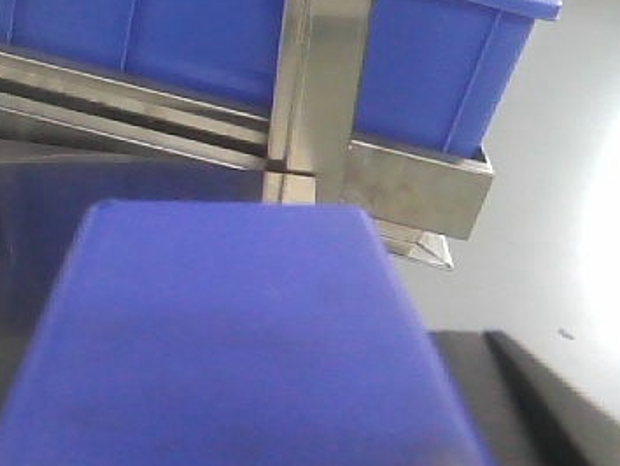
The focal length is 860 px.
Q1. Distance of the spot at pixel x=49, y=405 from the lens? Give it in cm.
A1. The camera is 7.6 centimetres from the spot at pixel x=49, y=405.

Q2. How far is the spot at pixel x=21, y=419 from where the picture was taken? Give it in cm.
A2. Maybe 7.4 centimetres.

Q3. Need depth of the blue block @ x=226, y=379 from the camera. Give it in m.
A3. Close to 0.080 metres.

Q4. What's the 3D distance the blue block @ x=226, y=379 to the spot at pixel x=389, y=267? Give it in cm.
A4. 2.8 centimetres or so.

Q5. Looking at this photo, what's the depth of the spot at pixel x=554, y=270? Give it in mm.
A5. 1971 millimetres or so.

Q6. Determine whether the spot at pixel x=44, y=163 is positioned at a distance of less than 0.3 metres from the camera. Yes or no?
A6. No.

